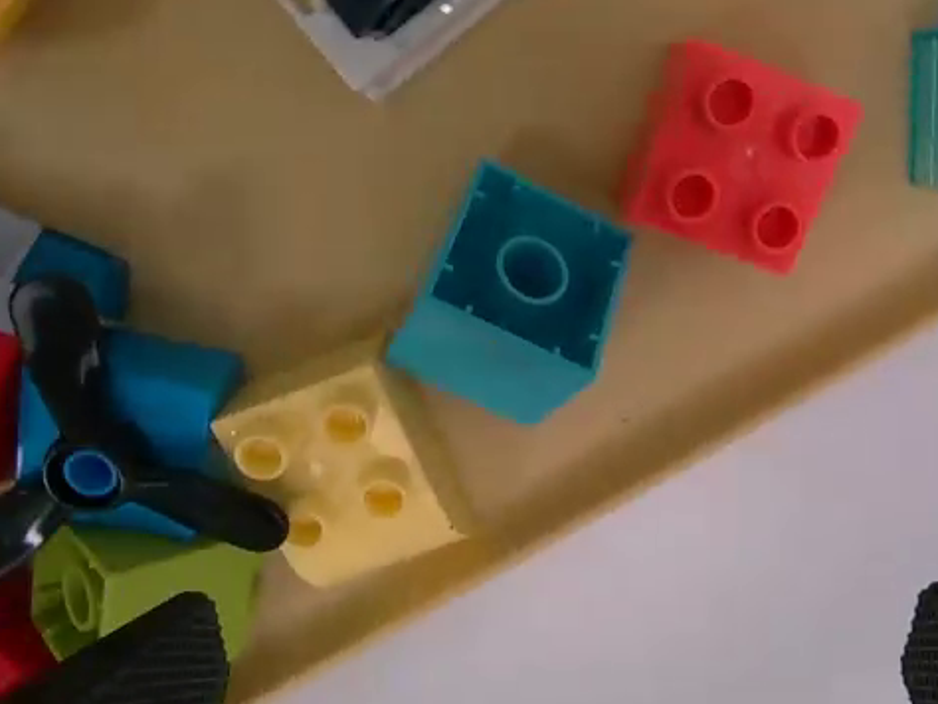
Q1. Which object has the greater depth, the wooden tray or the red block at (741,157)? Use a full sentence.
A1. From the camera's viewpoint, the farther of the wooden tray and the red block at (741,157) is the wooden tray.

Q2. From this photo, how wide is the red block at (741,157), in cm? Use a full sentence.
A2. From the image, the width of the red block at (741,157) is estimated at 3.4 centimeters.

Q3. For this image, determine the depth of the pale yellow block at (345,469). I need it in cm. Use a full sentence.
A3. From where the picture was taken, the pale yellow block at (345,469) is about 14.4 centimeters away.

